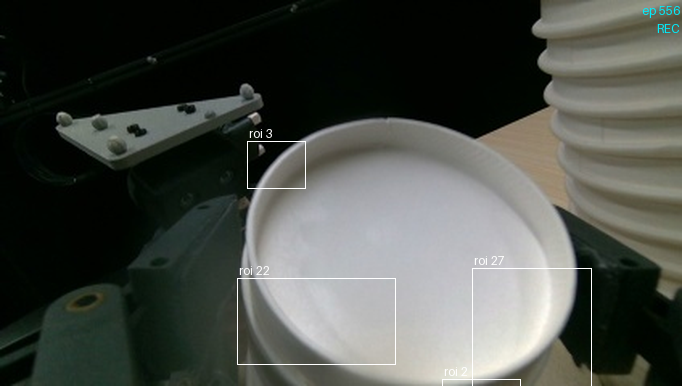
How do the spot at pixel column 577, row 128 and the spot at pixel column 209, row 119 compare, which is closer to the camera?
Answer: From the camera's viewpoint, the closer of the spot at pixel column 577, row 128 and the spot at pixel column 209, row 119 is the spot at pixel column 577, row 128.
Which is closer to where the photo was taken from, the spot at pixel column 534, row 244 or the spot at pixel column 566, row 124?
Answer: Looking at the spot at pixel column 534, row 244 and the spot at pixel column 566, row 124, what sits nearer the lens is the spot at pixel column 534, row 244.
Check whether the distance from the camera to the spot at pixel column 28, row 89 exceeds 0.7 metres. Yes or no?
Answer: Yes
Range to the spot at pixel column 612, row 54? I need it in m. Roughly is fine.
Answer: As far as I can tell, the spot at pixel column 612, row 54 is 0.09 metres from the camera.
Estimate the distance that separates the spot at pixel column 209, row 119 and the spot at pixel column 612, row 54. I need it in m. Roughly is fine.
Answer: Taking depth into account, the spot at pixel column 209, row 119 and the spot at pixel column 612, row 54 are 0.14 metres apart.
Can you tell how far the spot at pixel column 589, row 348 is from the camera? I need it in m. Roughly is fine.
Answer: Along the camera's viewing axis, the spot at pixel column 589, row 348 is 0.07 metres out.
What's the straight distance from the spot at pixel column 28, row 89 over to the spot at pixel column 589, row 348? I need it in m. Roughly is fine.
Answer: distance from the spot at pixel column 28, row 89 to the spot at pixel column 589, row 348 is roughly 1.38 metres
